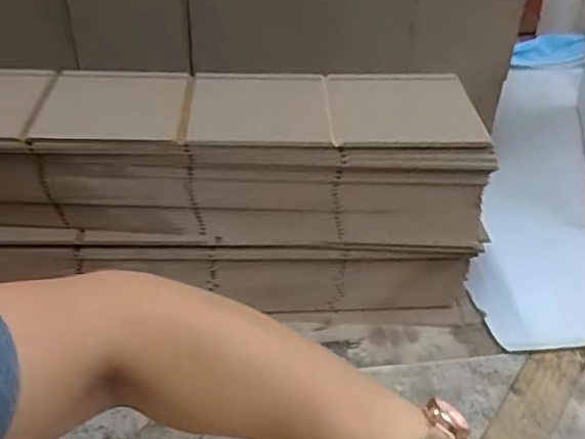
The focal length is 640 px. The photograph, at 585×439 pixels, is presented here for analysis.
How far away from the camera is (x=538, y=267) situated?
708 millimetres

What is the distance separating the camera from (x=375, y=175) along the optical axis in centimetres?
47.1

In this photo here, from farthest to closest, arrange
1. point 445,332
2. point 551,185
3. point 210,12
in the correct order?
point 551,185, point 210,12, point 445,332

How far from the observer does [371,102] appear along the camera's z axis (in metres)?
0.542

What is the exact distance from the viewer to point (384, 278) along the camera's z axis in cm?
55.5

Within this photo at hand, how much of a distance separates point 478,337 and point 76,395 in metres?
0.360

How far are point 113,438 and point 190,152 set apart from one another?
0.211 meters

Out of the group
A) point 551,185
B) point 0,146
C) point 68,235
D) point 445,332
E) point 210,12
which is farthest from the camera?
point 551,185

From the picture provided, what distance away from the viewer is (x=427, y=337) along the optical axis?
55.6 cm

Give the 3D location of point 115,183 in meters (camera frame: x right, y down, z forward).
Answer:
(-0.131, -0.027, 0.465)

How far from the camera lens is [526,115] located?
0.928 meters

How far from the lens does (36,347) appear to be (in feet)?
0.998

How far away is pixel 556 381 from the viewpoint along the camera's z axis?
0.516 m

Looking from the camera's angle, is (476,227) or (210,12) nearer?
(476,227)

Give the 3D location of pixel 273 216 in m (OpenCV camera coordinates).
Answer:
(-0.015, -0.002, 0.495)

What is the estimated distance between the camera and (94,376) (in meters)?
0.317

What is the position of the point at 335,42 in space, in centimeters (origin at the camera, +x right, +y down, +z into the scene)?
(4.7, -19.4, 71.2)

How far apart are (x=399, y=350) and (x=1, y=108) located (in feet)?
1.288

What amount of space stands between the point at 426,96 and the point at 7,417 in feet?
1.327

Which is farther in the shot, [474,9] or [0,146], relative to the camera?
[474,9]

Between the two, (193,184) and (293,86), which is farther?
(293,86)

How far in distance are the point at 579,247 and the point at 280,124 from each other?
35.8cm

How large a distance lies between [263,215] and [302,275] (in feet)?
0.241
